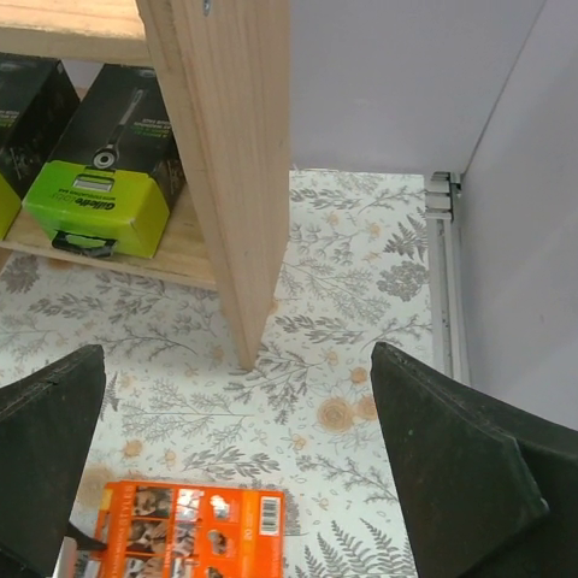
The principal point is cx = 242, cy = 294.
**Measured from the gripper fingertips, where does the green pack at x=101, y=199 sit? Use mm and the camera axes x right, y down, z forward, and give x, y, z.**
[-108, -93, 219]

